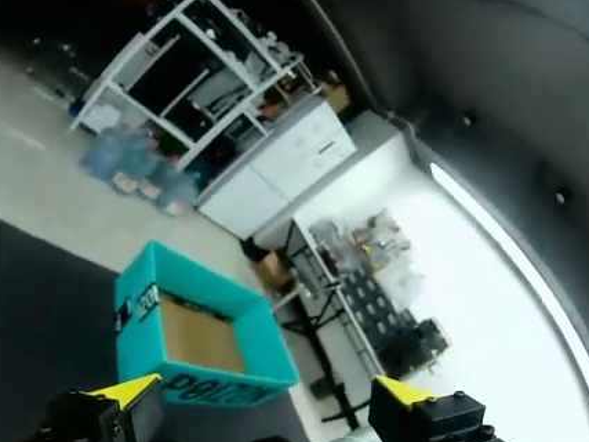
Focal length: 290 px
What distance is the shoebox at (202,346) from the camera at?
About 2.2 feet
what depth is pixel (396,311) at
About 8.6 feet
What is the direct line distance between pixel (316,129) and the shoebox at (202,346)?
About 9.5 feet
